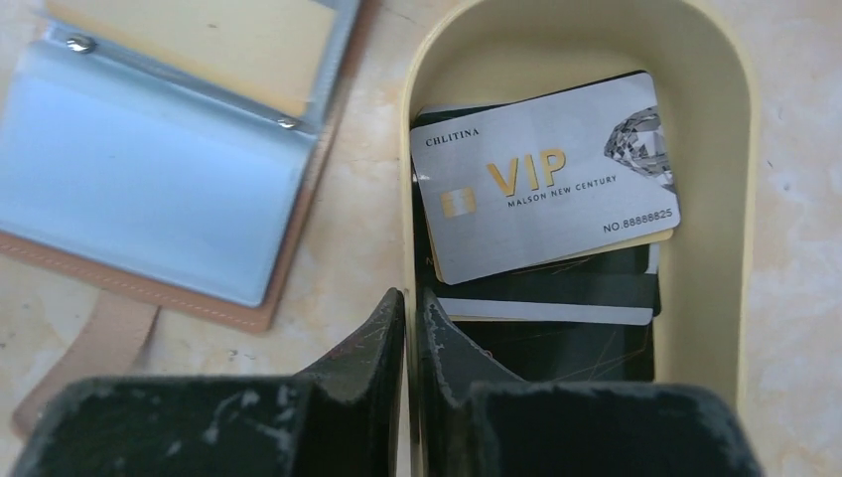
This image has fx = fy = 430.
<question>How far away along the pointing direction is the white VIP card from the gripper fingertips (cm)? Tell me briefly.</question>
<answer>About 2.9 cm.</answer>
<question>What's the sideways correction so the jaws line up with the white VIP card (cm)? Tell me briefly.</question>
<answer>Around 4.6 cm right.</answer>
